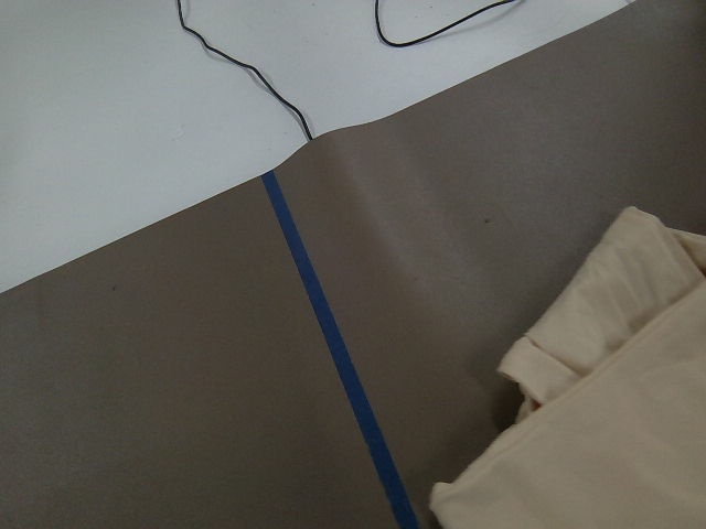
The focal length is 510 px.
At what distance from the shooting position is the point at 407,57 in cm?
55.9

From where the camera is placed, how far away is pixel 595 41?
379mm

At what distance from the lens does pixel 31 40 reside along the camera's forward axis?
72.4 centimetres

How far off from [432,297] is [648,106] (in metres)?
0.198

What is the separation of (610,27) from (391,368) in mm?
305

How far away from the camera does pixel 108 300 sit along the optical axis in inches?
14.38

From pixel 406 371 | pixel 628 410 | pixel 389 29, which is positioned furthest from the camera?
pixel 389 29

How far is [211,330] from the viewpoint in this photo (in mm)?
337

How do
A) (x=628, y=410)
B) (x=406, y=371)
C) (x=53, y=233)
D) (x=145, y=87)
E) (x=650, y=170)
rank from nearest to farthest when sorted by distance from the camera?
(x=628, y=410) < (x=406, y=371) < (x=650, y=170) < (x=53, y=233) < (x=145, y=87)

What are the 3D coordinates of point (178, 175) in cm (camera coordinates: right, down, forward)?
(-18.7, -9.8, 54.7)

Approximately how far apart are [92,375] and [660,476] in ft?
1.098

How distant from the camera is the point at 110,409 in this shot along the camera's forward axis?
1.071ft

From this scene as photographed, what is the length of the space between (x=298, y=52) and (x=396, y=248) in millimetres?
366

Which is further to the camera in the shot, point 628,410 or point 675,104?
point 675,104

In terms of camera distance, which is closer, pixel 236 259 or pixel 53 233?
pixel 236 259

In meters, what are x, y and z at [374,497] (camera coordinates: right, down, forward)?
(0.011, 0.122, 0.271)

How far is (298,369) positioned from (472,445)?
11.0 cm

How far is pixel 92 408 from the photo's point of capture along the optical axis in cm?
32.9

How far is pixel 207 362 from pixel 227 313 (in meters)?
0.034

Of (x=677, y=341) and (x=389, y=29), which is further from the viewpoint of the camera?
(x=389, y=29)

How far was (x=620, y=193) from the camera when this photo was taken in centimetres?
32.1

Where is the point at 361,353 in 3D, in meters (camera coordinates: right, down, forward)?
(0.005, 0.052, 0.309)

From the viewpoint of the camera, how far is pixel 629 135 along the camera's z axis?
0.338 metres
